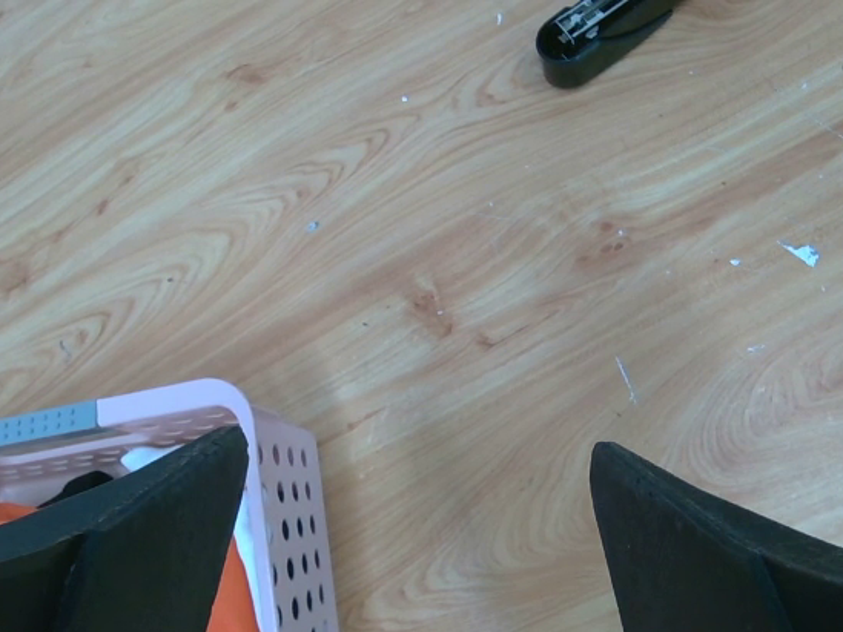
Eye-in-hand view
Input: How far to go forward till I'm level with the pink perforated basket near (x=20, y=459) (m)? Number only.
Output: 0.054
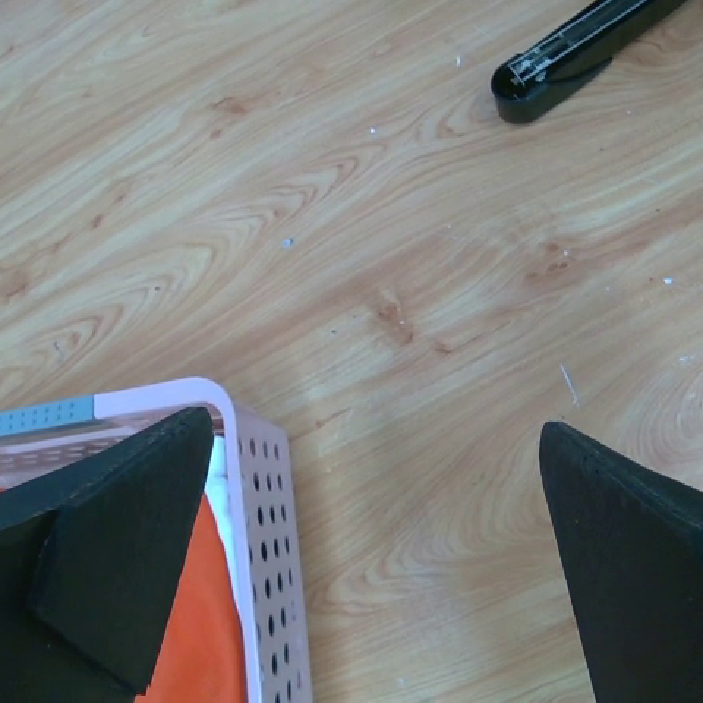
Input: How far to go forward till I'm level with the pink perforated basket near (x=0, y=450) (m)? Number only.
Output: 0.058
